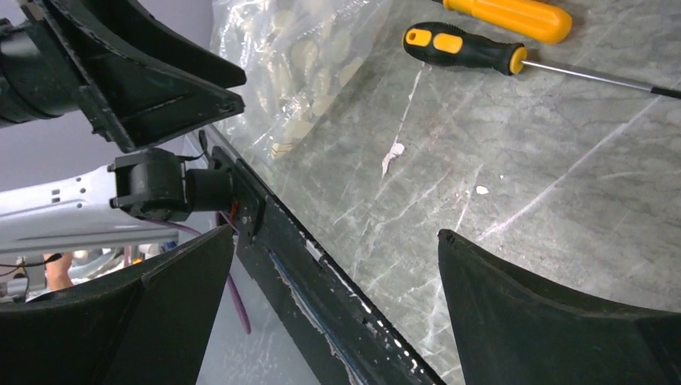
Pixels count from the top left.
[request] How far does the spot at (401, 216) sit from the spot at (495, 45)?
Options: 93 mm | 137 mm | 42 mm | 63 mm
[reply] 137 mm
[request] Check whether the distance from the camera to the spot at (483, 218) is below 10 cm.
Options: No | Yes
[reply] No
